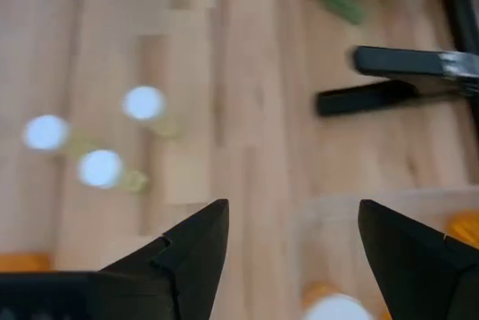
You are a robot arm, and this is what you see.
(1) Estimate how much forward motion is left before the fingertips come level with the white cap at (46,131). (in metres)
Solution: About 0.106 metres, forward only.
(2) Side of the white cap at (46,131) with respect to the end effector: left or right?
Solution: Left, no doubt.
